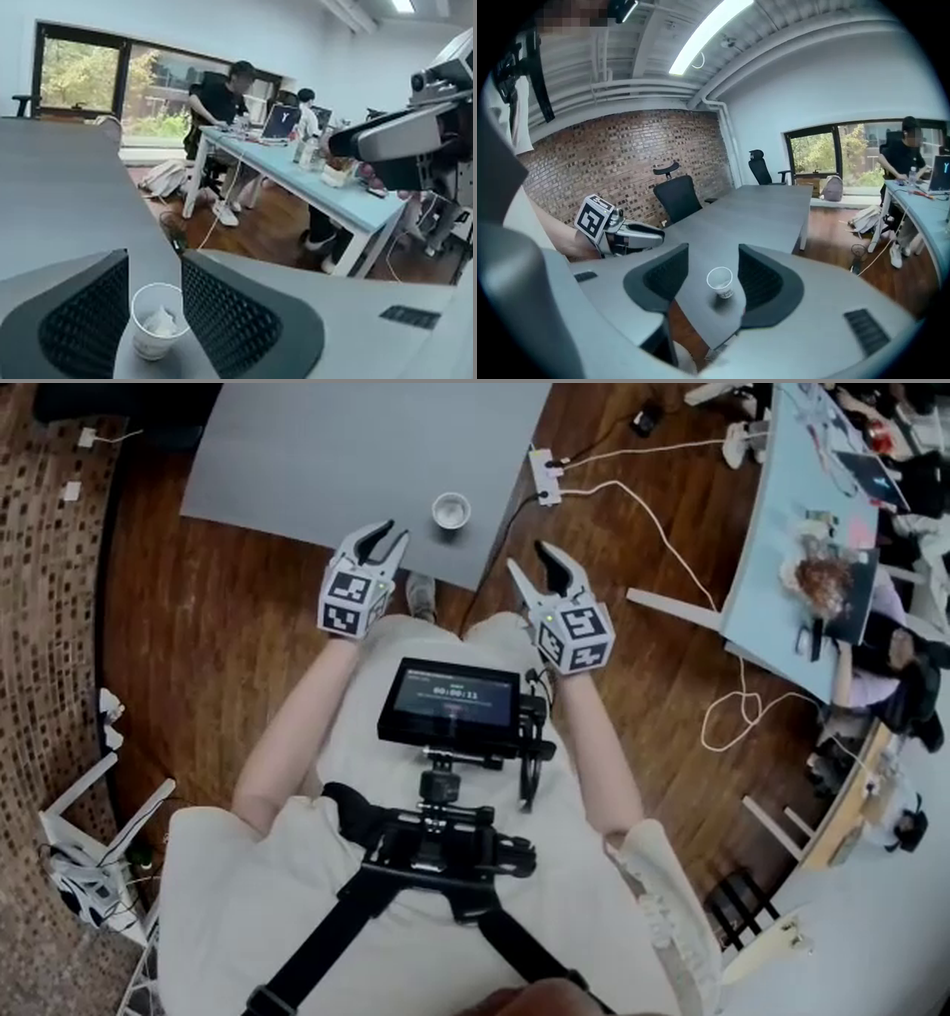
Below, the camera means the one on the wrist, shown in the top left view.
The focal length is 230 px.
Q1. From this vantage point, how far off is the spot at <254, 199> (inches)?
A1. Roughly 95.2 inches.

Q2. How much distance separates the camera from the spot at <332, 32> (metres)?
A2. It's roughly 3.713 metres from the lens.

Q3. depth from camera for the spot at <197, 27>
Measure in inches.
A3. It's roughly 83.7 inches from the lens.

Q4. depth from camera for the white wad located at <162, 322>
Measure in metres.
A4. It's roughly 0.256 metres from the lens.

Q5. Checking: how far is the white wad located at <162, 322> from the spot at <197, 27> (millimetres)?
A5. Estimated: 2667 millimetres.

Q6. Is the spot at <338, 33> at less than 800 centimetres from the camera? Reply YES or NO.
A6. YES

